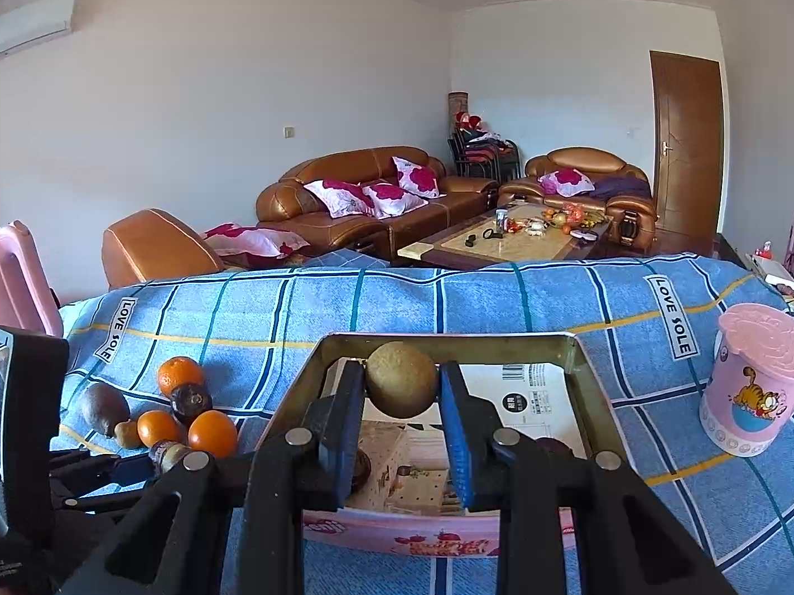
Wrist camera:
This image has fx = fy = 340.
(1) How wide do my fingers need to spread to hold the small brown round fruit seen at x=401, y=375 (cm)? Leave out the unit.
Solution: 2.4
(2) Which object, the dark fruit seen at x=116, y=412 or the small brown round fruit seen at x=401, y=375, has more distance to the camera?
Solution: dark fruit
